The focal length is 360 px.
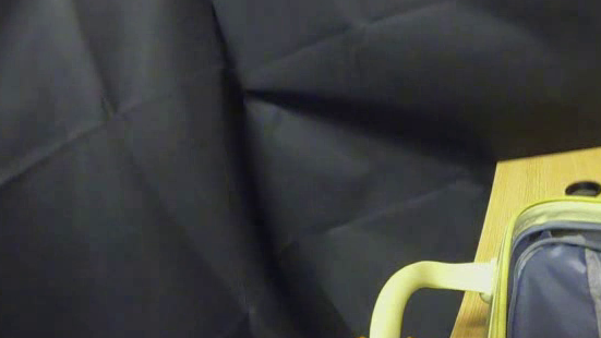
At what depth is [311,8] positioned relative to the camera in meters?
0.548

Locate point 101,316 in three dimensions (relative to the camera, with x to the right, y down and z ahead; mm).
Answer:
(-308, 229, 410)

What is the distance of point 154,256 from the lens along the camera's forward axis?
501mm

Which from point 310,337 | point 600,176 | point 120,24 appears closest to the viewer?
point 600,176

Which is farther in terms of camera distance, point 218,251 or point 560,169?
point 218,251

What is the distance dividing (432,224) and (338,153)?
0.253 meters

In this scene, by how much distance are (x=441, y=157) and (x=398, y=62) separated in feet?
0.732

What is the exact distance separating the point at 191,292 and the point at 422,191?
1.580 feet

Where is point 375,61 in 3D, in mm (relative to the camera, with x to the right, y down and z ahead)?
(119, -209, 558)

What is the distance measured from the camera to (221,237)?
59.9 cm

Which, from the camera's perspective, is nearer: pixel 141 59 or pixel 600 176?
pixel 600 176

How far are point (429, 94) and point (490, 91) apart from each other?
10.5 cm

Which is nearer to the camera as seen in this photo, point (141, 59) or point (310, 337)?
point (141, 59)

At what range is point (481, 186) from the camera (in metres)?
0.620

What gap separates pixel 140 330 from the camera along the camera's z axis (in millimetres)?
443

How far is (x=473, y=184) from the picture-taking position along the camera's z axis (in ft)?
2.052

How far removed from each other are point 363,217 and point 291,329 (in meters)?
0.306

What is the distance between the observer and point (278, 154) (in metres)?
0.691

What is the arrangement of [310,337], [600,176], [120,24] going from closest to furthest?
[600,176] → [120,24] → [310,337]

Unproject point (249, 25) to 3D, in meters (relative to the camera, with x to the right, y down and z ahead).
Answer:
(-0.112, -0.308, 0.617)

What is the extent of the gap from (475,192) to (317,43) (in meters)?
0.445

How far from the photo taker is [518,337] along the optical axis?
0.627 ft

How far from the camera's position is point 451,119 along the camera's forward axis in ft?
1.846
